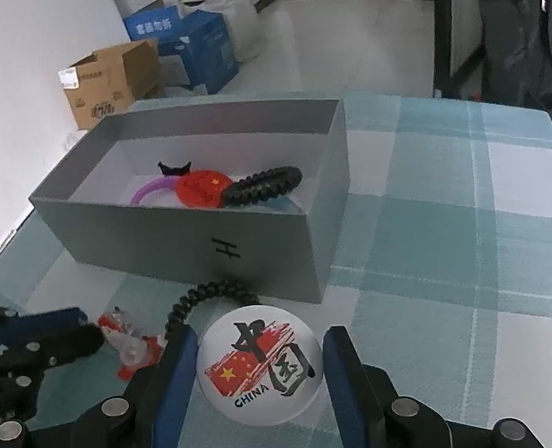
Prompt: Is pixel (251, 303) further back in the scene than pixel (236, 108)?
Response: No.

Prompt: Let me know the depth of pixel (403, 307). Use a full sentence.
Response: Pixel (403, 307) is at a depth of 17.2 centimetres.

Prompt: How much distance separates the camera from pixel (437, 21)? Use a full sentence.
Response: Along the camera's viewing axis, pixel (437, 21) is 78.2 centimetres out.

Prompt: in the picture how much farther away pixel (148, 17) is than pixel (187, 358)
Use a full sentence.
Response: Relative to the camera, pixel (148, 17) is deeper than pixel (187, 358) by 99.0 centimetres.

Prompt: What's the 3D distance pixel (187, 358) to pixel (306, 306)? Use a full sentence.
Response: The direct distance between pixel (187, 358) and pixel (306, 306) works out to 9.3 centimetres.

Prompt: What's the range from the camera to pixel (306, 306)? Use a full sentence.
Response: From the viewpoint of this photo, pixel (306, 306) is 18.3 centimetres away.

Prompt: Distance of pixel (236, 108) relative to pixel (251, 303)? Use a full sentence.
Response: Measured point to point, pixel (251, 303) and pixel (236, 108) are 12.0 centimetres apart.

